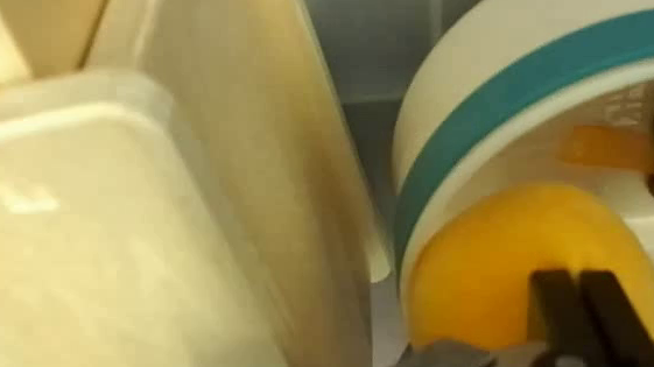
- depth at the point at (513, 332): 17 cm.
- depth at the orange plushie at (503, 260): 17 cm.
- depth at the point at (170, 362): 13 cm.
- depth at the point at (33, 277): 12 cm.
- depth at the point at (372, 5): 22 cm.
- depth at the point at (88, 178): 11 cm.
